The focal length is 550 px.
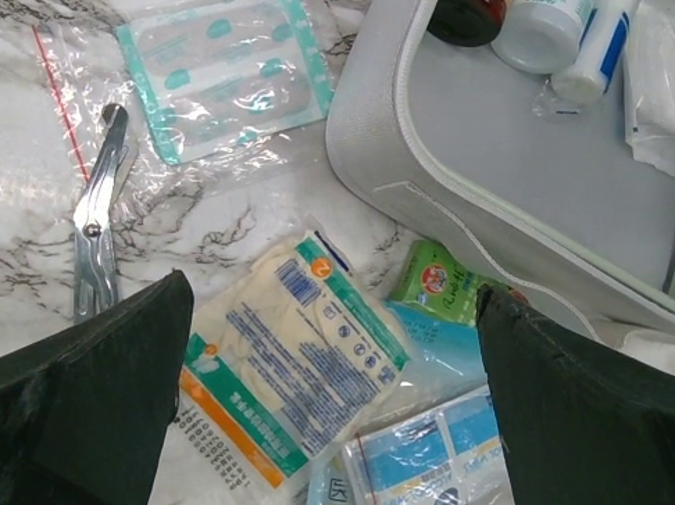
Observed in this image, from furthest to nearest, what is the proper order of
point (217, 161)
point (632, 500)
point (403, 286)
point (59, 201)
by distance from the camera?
point (403, 286) → point (217, 161) → point (59, 201) → point (632, 500)

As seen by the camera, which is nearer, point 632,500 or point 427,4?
point 632,500

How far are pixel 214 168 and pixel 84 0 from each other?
0.300 feet

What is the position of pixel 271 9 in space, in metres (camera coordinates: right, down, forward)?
(-0.032, -0.118, 0.260)

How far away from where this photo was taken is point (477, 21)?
0.862 ft

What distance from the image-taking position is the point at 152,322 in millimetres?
125

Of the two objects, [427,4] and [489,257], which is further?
[489,257]

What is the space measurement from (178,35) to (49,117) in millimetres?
67

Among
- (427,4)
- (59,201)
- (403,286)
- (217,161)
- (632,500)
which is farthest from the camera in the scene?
(403,286)

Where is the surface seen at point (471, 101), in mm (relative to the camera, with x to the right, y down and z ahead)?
(74, -83, 294)

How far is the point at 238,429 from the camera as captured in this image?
255 mm

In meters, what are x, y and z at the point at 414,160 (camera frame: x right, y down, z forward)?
(0.029, -0.034, 0.201)

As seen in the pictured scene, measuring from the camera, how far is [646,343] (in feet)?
1.143

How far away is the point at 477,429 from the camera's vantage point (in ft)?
0.929

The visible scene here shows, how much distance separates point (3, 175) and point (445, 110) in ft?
0.692

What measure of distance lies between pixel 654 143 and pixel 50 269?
34.7 cm

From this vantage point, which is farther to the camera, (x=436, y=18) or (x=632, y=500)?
(x=436, y=18)

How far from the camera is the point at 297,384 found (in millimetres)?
260

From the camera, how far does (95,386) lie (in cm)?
9.9

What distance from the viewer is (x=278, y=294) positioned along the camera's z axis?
0.257m

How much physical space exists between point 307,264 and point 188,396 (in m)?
0.081

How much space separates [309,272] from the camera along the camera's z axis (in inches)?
10.18

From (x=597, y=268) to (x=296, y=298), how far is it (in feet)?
0.438
